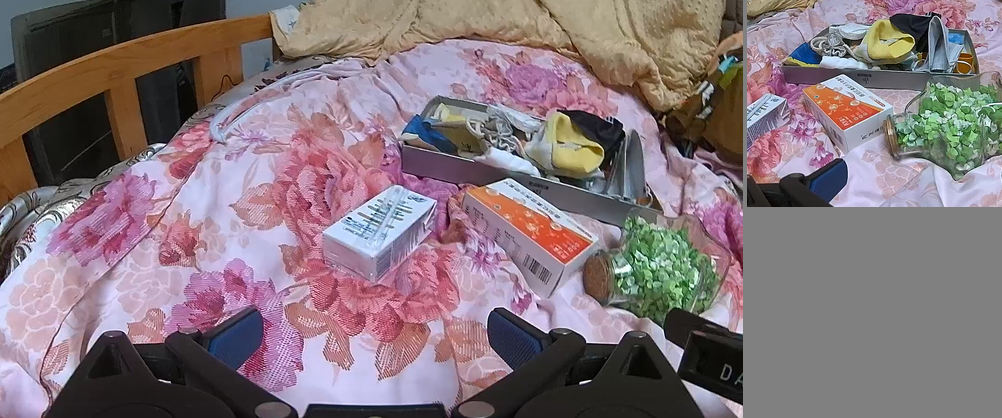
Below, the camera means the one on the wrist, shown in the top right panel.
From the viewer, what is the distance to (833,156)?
0.300 m

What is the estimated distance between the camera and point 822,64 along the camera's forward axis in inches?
15.26

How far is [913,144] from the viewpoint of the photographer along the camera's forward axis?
0.279m

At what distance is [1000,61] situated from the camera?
454 millimetres

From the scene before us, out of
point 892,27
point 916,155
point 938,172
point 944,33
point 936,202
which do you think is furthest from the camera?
point 892,27

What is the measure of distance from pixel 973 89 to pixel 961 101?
3.4 centimetres

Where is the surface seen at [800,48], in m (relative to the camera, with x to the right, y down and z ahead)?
(-0.164, -0.117, 0.501)

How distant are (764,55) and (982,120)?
1.380ft

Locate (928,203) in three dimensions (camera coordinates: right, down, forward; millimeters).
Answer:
(46, 91, 202)

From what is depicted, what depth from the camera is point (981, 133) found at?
246 millimetres

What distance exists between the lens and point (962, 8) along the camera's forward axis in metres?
0.620

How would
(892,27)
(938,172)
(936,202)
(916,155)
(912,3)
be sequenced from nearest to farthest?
(936,202) → (938,172) → (916,155) → (892,27) → (912,3)

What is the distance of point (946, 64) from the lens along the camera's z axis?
0.370 meters

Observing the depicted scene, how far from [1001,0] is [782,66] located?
637mm

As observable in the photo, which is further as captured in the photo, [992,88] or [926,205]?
[992,88]

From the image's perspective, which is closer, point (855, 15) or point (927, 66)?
point (927, 66)

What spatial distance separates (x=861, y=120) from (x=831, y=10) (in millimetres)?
510

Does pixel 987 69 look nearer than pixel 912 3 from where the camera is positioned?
Yes

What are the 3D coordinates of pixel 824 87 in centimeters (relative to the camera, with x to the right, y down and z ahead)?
(-7.7, -2.5, 36.8)

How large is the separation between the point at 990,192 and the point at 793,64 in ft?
1.245

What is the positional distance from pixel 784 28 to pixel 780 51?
0.396 feet

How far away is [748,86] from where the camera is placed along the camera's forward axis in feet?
1.290

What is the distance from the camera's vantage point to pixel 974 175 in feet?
0.737
